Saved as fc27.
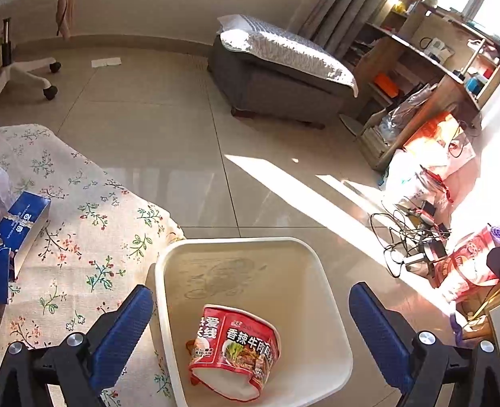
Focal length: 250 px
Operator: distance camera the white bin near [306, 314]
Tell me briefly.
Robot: Close to 33.8 centimetres.
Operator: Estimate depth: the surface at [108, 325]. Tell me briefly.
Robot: Roughly 7.3 centimetres from the viewpoint.
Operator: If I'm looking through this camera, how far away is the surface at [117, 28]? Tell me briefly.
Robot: It's about 111.7 centimetres away.
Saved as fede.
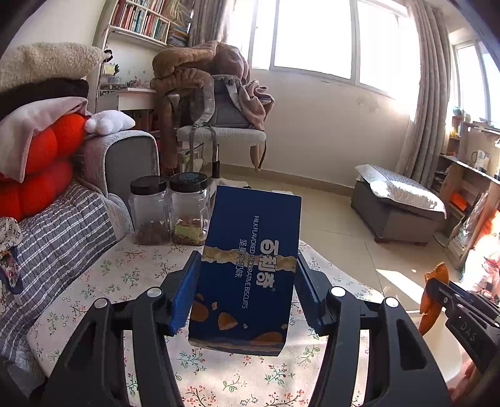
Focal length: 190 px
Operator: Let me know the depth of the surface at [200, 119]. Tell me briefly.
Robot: The surface at [200, 119] sits about 91.0 centimetres away.
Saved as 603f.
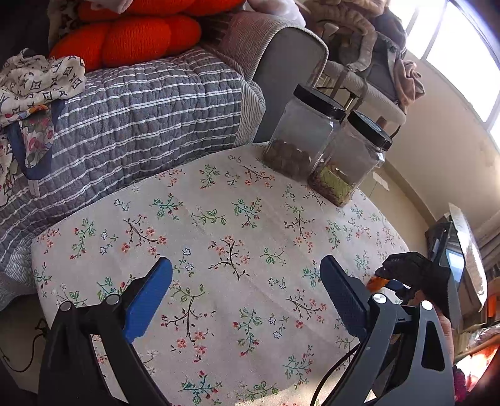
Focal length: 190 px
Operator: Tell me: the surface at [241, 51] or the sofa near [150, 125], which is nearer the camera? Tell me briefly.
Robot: The closer one is the sofa near [150, 125].
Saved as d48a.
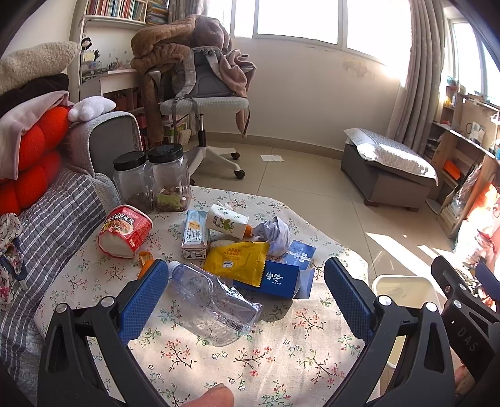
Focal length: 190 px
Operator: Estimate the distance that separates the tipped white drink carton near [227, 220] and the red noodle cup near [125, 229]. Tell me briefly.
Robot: I get 21.2 centimetres.
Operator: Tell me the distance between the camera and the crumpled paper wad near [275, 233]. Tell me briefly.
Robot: Estimated at 35.3 centimetres.
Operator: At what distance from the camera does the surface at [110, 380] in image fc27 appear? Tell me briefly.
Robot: Looks like 5.8 centimetres.
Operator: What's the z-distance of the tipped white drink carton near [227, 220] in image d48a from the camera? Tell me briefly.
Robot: Somewhere near 37.5 centimetres.
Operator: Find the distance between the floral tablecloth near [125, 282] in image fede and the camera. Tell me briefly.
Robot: About 32.0 centimetres from the camera.
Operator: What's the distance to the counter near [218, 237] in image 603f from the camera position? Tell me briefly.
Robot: About 23.0 centimetres.
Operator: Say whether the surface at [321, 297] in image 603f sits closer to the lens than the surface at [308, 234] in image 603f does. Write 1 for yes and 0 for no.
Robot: 1
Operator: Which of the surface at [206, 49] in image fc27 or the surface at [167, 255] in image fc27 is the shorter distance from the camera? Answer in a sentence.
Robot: It looks like the surface at [167, 255] in image fc27 is nearer.
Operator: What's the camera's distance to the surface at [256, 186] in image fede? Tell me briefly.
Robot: About 163.9 centimetres from the camera.
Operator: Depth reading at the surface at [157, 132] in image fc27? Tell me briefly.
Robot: Maybe 79.6 centimetres.
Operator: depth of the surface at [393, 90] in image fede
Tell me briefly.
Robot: The depth is 115.8 centimetres.
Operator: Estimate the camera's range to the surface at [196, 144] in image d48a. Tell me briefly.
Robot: It's roughly 173.8 centimetres from the lens.
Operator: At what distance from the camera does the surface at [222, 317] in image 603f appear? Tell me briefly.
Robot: 17.3 centimetres, roughly.
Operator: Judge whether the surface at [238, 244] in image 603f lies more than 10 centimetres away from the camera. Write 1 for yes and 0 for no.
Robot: 1
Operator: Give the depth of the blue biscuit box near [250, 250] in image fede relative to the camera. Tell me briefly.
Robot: The depth is 10.4 centimetres.
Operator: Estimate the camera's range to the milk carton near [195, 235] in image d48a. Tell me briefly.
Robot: Estimated at 39.6 centimetres.
